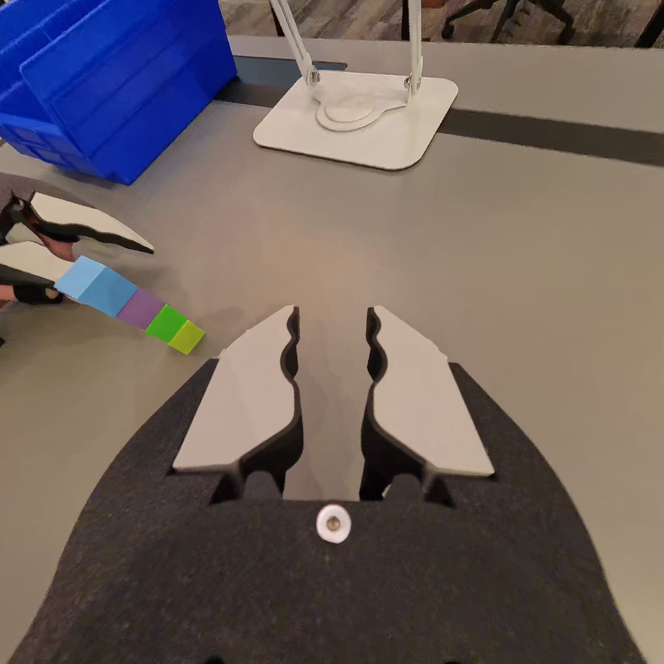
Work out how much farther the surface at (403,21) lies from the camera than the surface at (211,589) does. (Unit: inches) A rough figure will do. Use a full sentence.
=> Compared with the surface at (211,589), the surface at (403,21) is farther from the lens by 54 inches.
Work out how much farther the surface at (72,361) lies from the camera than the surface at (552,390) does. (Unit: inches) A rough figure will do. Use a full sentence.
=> Compared with the surface at (552,390), the surface at (72,361) is farther from the lens by 3 inches.
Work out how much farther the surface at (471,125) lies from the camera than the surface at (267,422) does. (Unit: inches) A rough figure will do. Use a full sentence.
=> Compared with the surface at (267,422), the surface at (471,125) is farther from the lens by 9 inches.
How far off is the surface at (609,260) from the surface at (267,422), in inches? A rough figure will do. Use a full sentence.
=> The segment joining the surface at (267,422) and the surface at (609,260) has a length of 11 inches.
